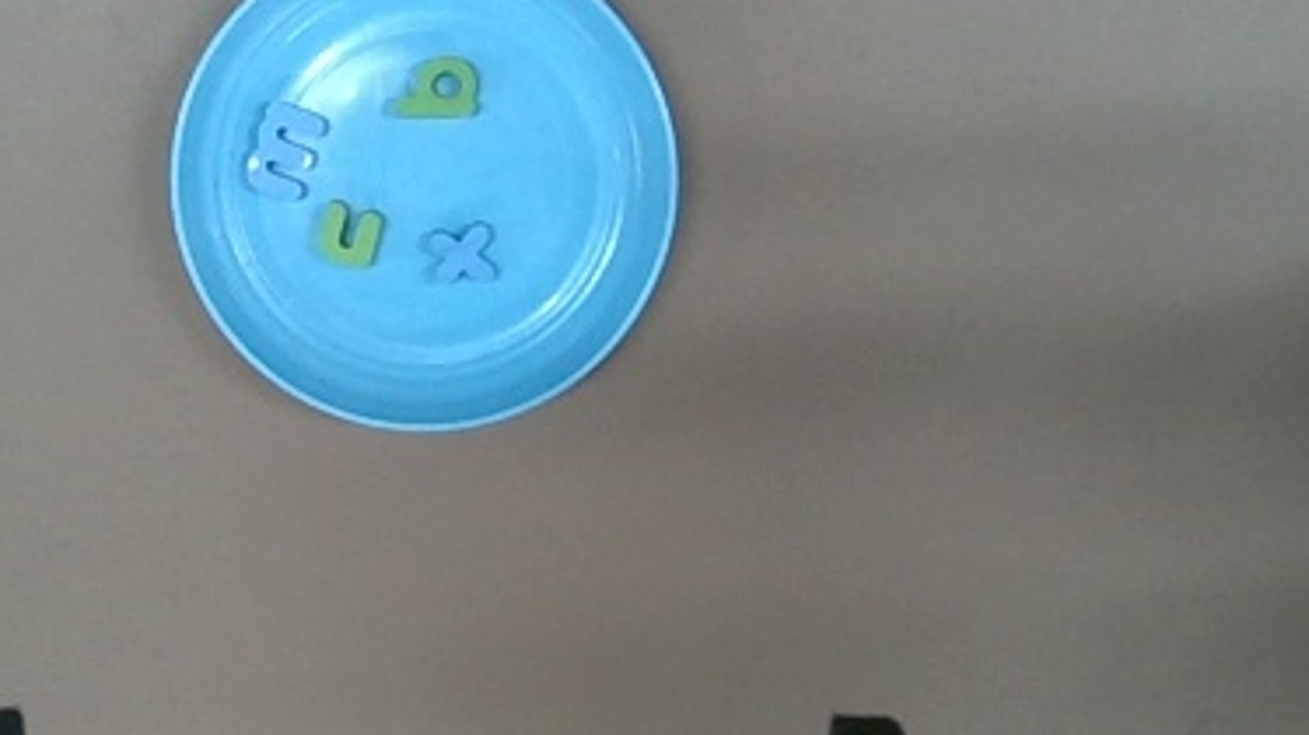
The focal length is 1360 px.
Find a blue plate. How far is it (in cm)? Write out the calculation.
Location: (425, 159)
Endpoints: (173, 180), (677, 180)
Apparent size = 677 - 173 = 504 px
Real size ≈ 19.9 cm
Depth = focal length × real size / apparent size = 1360 × 19.9 / 504 = 53.7 cm
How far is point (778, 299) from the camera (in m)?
0.579
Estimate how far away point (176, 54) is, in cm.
54.4
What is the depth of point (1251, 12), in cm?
57.4
